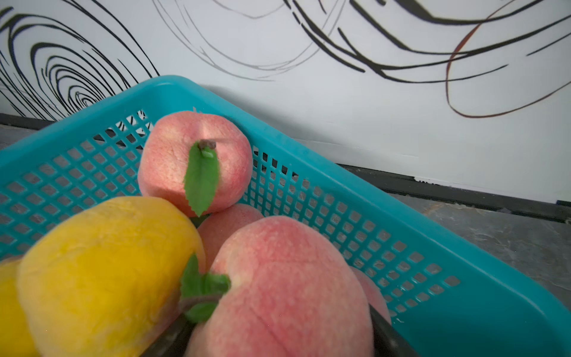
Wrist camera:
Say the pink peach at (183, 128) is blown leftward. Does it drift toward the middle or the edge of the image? the edge
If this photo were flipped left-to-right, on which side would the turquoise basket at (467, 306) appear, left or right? left
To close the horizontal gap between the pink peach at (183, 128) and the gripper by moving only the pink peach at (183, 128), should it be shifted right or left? right
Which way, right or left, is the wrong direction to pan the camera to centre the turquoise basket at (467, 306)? left
